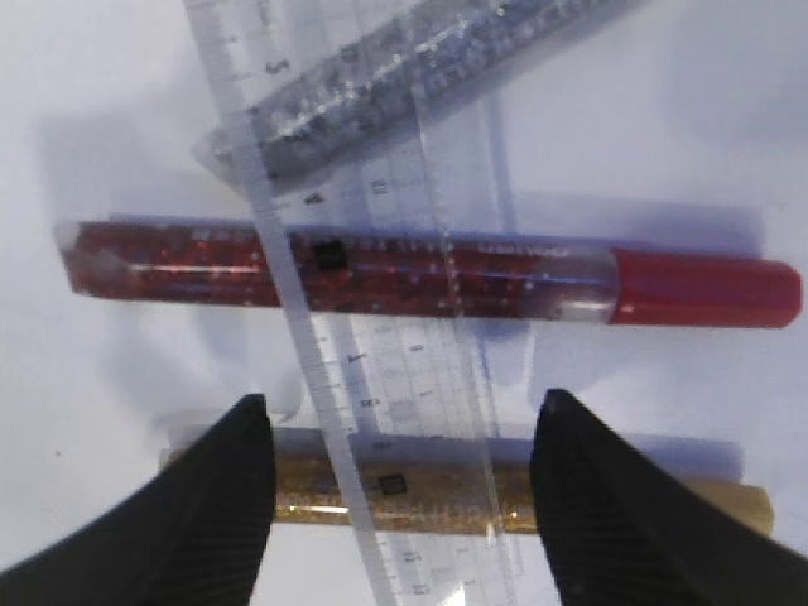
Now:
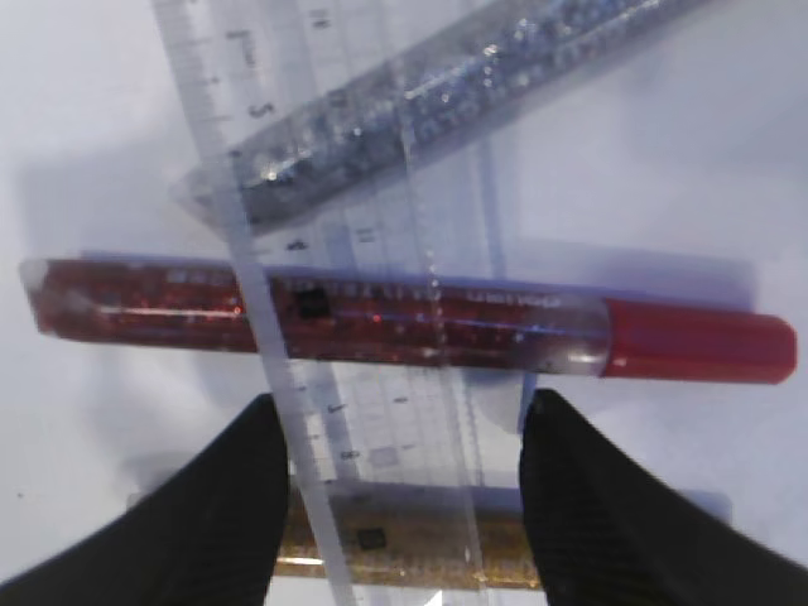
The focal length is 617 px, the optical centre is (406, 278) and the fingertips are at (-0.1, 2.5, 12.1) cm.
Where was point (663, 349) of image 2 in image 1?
[670, 295]
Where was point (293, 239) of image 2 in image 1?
[310, 193]
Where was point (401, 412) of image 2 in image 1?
[417, 359]
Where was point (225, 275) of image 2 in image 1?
[246, 232]
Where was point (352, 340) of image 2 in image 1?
[369, 291]
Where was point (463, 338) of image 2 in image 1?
[475, 288]
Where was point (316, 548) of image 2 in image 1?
[340, 496]
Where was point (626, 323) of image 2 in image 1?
[634, 273]
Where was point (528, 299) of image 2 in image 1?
[537, 250]
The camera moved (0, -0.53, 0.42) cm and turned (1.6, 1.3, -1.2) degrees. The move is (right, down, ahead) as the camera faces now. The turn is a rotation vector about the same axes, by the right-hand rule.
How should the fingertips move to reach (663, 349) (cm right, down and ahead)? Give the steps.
Match in image 1: (670, 295)
Lens distortion: small
Corrected for the turn = (670, 295) rotated by (-1.6, -1.3, 1.2) degrees = (653, 317)
Shift in y = 317 - 349 = -32 px
Pixels from centre = 317 - 278 = 39 px
Depth = (focal length * move down - pixels from centre * move ahead) / shift = (617 * (-0.53) - 39 * 0.42) / (-32) = (-327.01 - 16.38) / (-32) = -343.39 / (-32) = 10.7 cm
Right of the camera = (x - centre x) * depth / focal length = (663 - 406) * 10.7 / 617 = 4.5 cm
Down from the camera = (y - centre y) * depth / focal length = (349 - 278) * 10.7 / 617 = 1.2 cm
From the fingertips = (right, down, depth) - fingertips = (4.5, 1.2, 10.7) - (-0.1, 2.5, 12.1) = (4.6, -1.3, -1.4) cm
Between the fingers? no
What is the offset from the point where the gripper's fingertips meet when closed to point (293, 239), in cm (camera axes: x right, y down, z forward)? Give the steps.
Match in image 1: (310, 193)
Lens distortion: small
Corrected for the turn = (310, 193) rotated by (-1.6, -1.3, 1.2) degrees = (298, 208)
Shift in y = 208 - 239 = -31 px
Pixels from centre = 208 - 278 = -70 px
Depth = (focal length * move down - pixels from centre * move ahead) / shift = (617 * (-0.53) - (-70) * 0.42) / (-31) = (-327.01 - (-29.4)) / (-31) = -297.61 / (-31) = 9.6 cm
Right of the camera = (x - centre x) * depth / focal length = (293 - 406) * 9.6 / 617 = -1.8 cm
Down from the camera = (y - centre y) * depth / focal length = (239 - 278) * 9.6 / 617 = -0.6 cm
From the fingertips = (right, down, depth) - fingertips = (-1.8, -0.6, 9.6) - (-0.1, 2.5, 12.1) = (-1.7, -3.1, -2.5) cm
Between the fingers? no
